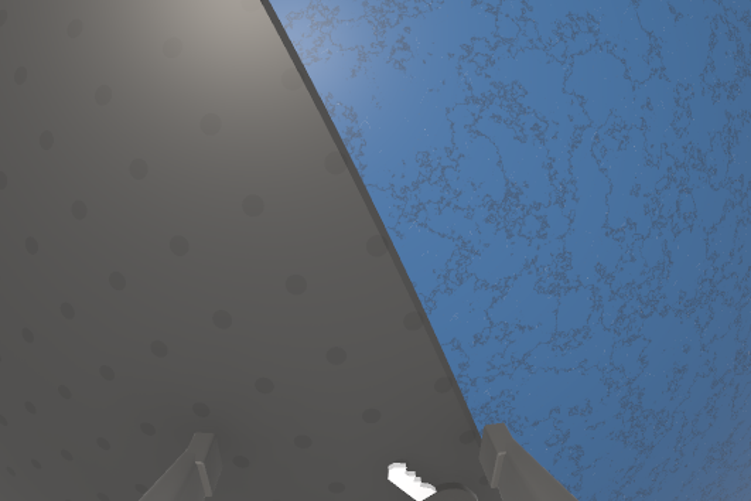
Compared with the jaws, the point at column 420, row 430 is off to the right.
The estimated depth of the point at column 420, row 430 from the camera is 5 inches.
